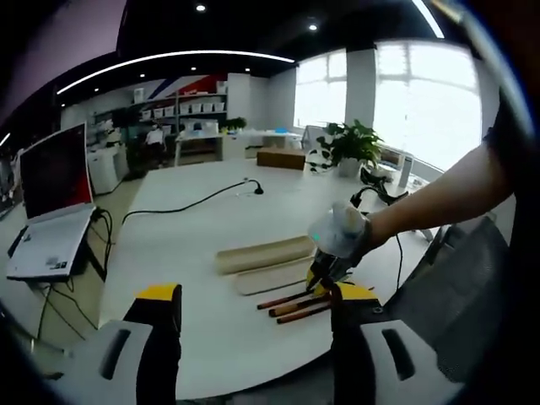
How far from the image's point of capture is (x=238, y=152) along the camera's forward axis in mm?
3349

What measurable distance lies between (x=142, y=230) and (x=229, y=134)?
2865mm

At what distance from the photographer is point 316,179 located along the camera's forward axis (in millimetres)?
878

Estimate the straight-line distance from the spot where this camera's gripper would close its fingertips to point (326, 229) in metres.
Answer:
0.134

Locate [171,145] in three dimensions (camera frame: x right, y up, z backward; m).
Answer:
(-2.463, 1.534, -3.878)

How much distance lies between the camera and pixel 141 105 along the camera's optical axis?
3.118 m

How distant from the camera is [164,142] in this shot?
372.3 centimetres

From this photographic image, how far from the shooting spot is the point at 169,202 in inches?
24.65

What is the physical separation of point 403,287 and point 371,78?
2.910m

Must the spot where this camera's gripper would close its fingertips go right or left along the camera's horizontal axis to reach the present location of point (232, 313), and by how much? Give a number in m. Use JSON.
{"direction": "left", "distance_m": 0.062}

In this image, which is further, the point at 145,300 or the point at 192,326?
the point at 192,326

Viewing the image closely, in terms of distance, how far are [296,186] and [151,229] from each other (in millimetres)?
600

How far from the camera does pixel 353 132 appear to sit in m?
0.844

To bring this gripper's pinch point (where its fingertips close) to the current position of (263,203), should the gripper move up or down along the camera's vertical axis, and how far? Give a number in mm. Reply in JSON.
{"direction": "up", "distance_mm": 58}

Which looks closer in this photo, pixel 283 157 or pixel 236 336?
pixel 236 336

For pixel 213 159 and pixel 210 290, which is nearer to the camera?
pixel 210 290

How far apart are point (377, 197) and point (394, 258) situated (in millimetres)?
414

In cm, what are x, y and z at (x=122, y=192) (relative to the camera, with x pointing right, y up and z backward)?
(-255.1, 22.9, -234.5)

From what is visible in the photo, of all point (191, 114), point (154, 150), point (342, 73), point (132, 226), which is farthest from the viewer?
point (191, 114)

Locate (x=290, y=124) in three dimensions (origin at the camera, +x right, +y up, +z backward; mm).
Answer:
(550, 2029, -4107)

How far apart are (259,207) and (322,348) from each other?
0.469 metres

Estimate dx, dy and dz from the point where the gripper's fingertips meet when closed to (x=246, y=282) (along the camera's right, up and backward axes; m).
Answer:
(-0.042, -0.104, -0.213)

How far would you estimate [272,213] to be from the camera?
1.894 feet

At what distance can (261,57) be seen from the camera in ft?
11.577

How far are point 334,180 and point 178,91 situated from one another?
4.753 meters

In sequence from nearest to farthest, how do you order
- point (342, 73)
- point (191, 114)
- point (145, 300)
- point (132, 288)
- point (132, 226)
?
point (145, 300), point (132, 288), point (132, 226), point (342, 73), point (191, 114)

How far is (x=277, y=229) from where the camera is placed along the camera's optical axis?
1.648ft
